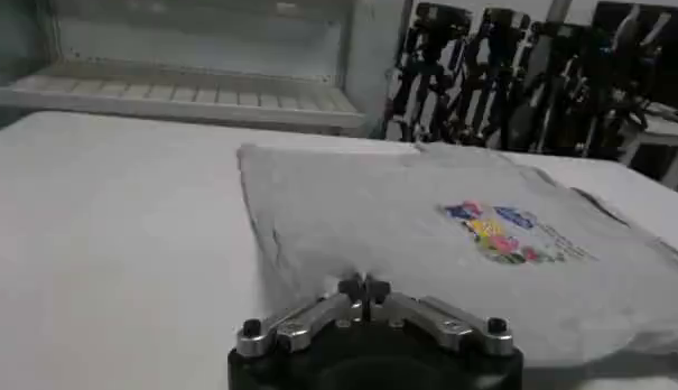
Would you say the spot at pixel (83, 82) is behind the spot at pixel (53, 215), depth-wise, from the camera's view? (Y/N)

Y

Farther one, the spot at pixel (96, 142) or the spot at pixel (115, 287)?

spot at pixel (96, 142)

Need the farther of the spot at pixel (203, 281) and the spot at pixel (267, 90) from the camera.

spot at pixel (267, 90)

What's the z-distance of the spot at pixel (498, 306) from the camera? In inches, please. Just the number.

14.0

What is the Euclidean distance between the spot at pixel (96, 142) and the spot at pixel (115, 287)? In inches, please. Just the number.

12.6

